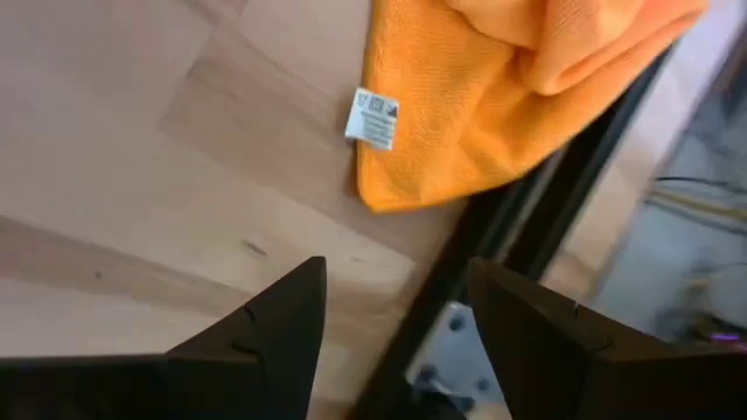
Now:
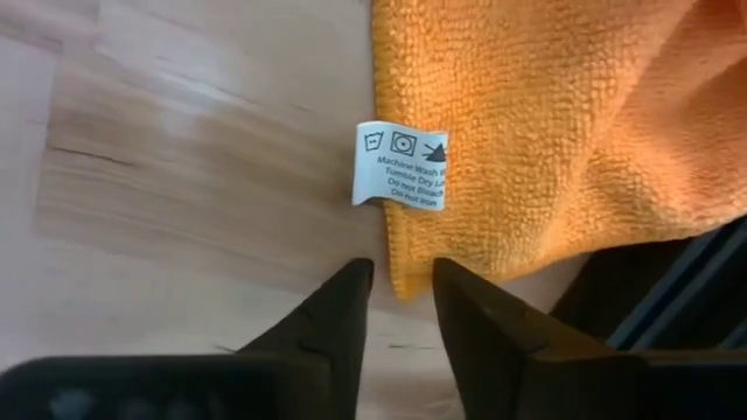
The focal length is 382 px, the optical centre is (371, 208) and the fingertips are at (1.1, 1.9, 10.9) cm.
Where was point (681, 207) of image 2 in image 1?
[507, 163]
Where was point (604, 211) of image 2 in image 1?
[470, 167]
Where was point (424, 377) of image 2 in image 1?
[371, 289]
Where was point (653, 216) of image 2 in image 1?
[495, 169]
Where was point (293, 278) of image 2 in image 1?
[304, 193]
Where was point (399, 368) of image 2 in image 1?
[356, 277]
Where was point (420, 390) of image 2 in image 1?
[367, 299]
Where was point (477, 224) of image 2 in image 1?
[408, 162]
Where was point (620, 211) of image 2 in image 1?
[478, 168]
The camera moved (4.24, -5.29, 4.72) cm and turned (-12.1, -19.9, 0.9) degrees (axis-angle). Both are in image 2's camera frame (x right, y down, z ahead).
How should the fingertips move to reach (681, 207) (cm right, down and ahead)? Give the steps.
Same point in image 1: (507, 163)
Lens distortion: small
With the camera's turn undone = (507, 163) rotated by (12.1, 19.9, -0.9) degrees = (699, 52)
Disparity in y = 52 - 207 = -155 px
Pixels from centre = 52 - 208 = -156 px
Depth = (focal length * move down - pixels from centre * move ahead) / disparity = (382 * (-5.29) - (-156) * 4.72) / (-155) = (-2020.78 - (-736.32)) / (-155) = -1284.46 / (-155) = 8.3 cm
Right of the camera = (x - centre x) * depth / focal length = (681 - 371) * 8.3 / 382 = 6.7 cm
Down from the camera = (y - centre y) * depth / focal length = (207 - 208) * 8.3 / 382 = 0.0 cm
From the fingertips = (right, down, depth) - fingertips = (6.7, 0.0, 8.3) - (1.1, 1.9, 10.9) = (5.6, -1.9, -2.6) cm
If I closed now, would that point be between the fingertips? no
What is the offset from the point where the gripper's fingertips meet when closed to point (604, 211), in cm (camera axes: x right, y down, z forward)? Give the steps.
Same point in image 1: (470, 167)
Lens distortion: small
With the camera's turn undone = (470, 167) rotated by (12.1, 19.9, -0.9) degrees = (642, 63)
Disparity in y = 63 - 211 = -148 px
Pixels from centre = 63 - 208 = -145 px
Depth = (focal length * move down - pixels from centre * move ahead) / disparity = (382 * (-5.29) - (-145) * 4.72) / (-148) = (-2020.78 - (-684.4)) / (-148) = -1336.38 / (-148) = 9.0 cm
Right of the camera = (x - centre x) * depth / focal length = (604 - 371) * 9.0 / 382 = 5.5 cm
Down from the camera = (y - centre y) * depth / focal length = (211 - 208) * 9.0 / 382 = 0.1 cm
From the fingertips = (right, down, depth) - fingertips = (5.5, 0.1, 9.0) - (1.1, 1.9, 10.9) = (4.4, -1.8, -1.9) cm
If I closed now, would that point be between the fingertips? no
